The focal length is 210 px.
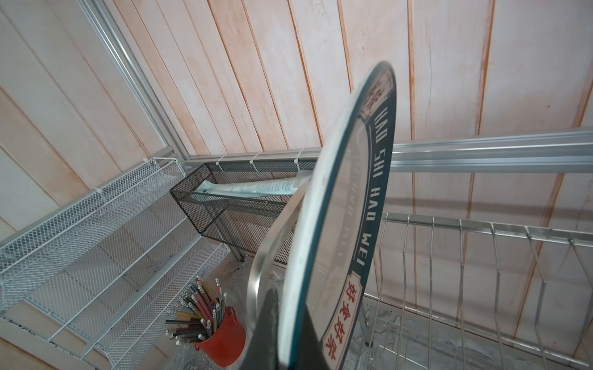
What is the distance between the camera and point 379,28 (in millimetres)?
252

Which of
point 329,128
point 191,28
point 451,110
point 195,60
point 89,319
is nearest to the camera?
point 451,110

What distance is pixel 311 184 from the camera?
0.064 m

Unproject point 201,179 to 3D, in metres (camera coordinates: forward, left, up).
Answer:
(0.495, 0.192, 0.005)

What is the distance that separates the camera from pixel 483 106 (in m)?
0.240

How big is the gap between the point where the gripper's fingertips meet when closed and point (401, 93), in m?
0.290

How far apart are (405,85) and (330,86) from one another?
3.94 inches

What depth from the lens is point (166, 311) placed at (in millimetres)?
460

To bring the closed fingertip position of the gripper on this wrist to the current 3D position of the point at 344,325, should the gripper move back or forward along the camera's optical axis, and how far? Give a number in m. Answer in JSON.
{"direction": "forward", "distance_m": 0.037}

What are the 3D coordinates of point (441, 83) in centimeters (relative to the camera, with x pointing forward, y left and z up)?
(24.9, -19.1, 11.0)

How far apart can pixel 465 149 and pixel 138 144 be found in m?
0.649

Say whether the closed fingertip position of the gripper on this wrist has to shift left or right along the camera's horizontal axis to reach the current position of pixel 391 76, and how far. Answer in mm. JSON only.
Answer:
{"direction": "right", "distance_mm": 64}

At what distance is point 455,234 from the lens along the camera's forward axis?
0.337 meters

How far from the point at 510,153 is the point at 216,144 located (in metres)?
0.513

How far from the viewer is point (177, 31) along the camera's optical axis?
15.91 inches

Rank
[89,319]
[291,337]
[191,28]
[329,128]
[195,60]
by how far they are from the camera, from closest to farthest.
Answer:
1. [291,337]
2. [329,128]
3. [191,28]
4. [195,60]
5. [89,319]

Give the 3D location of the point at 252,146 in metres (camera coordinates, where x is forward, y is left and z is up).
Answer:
(0.469, 0.067, 0.073)

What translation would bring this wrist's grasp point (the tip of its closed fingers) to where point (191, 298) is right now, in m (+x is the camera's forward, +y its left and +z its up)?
(0.354, 0.194, -0.186)

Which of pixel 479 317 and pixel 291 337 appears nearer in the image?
pixel 291 337

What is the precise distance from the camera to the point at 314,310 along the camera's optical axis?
0.360ft

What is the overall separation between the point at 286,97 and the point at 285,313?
350 millimetres

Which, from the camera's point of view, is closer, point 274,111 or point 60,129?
point 274,111

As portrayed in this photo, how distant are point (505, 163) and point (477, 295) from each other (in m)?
0.277

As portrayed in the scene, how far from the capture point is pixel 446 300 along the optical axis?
407 mm

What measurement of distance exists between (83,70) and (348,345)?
65.3 centimetres

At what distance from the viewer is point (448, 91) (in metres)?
0.249

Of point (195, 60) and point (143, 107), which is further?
point (143, 107)
